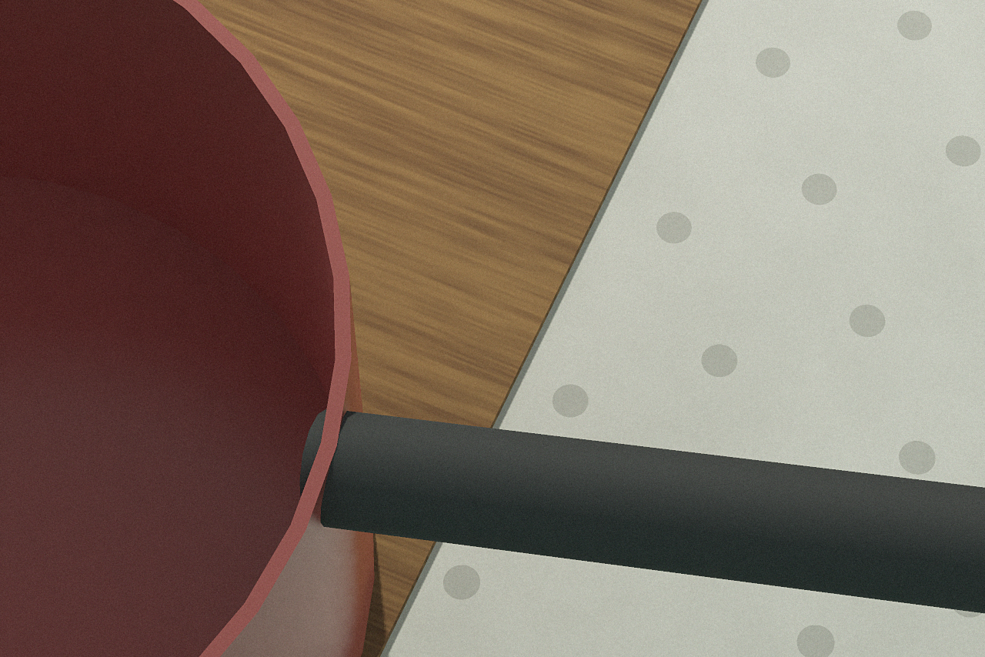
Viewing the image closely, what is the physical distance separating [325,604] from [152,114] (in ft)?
0.402

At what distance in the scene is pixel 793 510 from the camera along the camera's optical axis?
579mm

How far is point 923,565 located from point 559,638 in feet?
0.504

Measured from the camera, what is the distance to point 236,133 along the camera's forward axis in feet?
2.205

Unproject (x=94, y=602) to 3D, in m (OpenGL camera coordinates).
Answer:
(-0.086, -0.059, -0.711)

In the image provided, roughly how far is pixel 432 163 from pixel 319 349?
2.67 inches

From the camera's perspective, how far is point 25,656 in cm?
70.7

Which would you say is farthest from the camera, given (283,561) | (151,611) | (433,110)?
(433,110)

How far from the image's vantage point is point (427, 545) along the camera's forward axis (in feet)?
2.358

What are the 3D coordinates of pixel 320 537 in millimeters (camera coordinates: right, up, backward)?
(-32, -39, -615)

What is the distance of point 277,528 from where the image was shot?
717 mm

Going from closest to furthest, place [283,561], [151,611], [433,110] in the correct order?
[283,561] < [151,611] < [433,110]

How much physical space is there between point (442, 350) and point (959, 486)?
18.5 cm

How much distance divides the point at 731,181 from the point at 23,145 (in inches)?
6.34

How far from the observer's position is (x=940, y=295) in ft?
2.438

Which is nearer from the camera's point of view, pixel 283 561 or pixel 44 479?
pixel 283 561

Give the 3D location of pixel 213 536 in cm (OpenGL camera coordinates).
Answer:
(-6.1, -4.5, -71.7)

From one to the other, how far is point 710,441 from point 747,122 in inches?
3.18

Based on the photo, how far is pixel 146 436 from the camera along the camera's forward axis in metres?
0.727

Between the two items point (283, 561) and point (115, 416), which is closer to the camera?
point (283, 561)

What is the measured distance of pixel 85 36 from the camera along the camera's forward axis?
686 mm

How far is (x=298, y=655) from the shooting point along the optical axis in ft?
2.091
